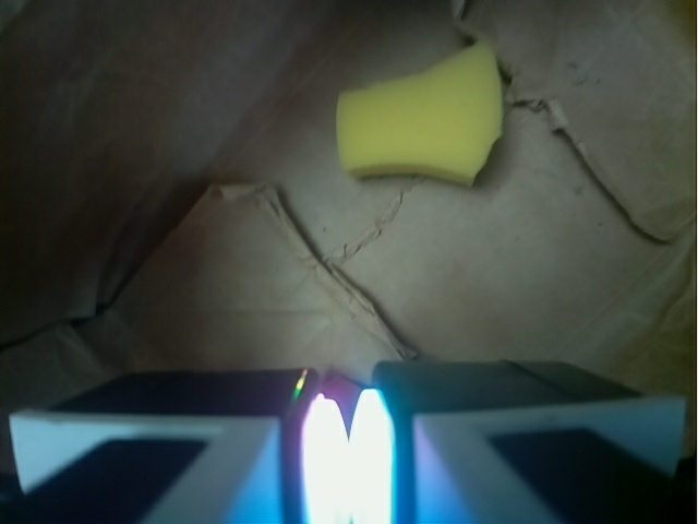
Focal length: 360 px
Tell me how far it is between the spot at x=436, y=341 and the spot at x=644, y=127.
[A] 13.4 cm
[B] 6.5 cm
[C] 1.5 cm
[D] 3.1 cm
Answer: A
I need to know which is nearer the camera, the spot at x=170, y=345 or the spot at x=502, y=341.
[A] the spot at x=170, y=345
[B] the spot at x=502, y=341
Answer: B
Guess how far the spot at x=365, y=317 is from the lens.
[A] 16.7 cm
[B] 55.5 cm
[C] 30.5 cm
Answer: A
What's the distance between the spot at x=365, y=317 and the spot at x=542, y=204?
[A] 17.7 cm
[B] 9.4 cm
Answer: B
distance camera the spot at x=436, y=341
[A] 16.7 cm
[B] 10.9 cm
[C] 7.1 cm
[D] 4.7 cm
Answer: A
